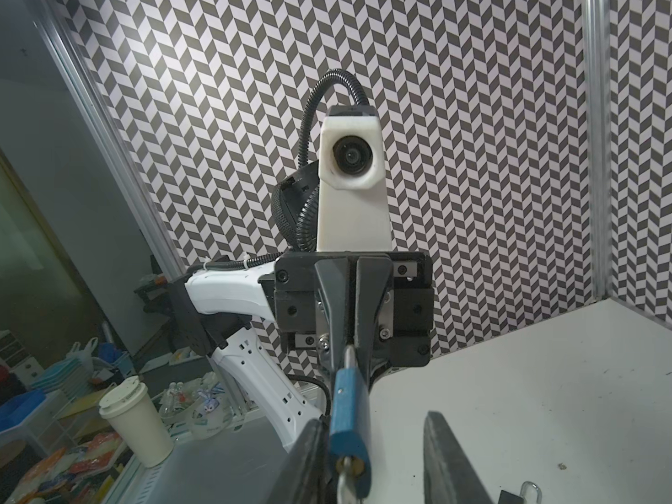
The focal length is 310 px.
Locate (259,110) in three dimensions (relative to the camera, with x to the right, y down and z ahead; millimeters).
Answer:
(-148, -265, 641)

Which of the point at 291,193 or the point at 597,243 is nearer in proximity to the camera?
the point at 291,193

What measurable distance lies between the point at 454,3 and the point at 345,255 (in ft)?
2.166

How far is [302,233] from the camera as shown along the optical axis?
0.844 feet

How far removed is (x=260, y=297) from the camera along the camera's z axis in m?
0.355

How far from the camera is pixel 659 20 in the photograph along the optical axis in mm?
491

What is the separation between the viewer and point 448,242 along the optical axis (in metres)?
0.728

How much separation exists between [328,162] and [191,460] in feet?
2.647

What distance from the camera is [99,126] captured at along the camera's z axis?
23.85 inches

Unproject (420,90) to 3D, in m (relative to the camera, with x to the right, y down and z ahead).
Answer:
(0.181, -0.316, 0.635)

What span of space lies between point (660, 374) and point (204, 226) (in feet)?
3.081

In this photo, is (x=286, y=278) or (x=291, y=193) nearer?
(x=286, y=278)

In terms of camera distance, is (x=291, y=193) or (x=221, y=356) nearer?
(x=291, y=193)

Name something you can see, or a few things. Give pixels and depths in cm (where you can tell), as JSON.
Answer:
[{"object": "grey padlock", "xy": [511, 501], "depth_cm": 41.2}, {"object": "key ring", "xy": [343, 488]}]

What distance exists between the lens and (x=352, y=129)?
156mm

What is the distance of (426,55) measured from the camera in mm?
618

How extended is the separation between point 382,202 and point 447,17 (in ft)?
2.008

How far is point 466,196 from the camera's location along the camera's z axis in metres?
0.698
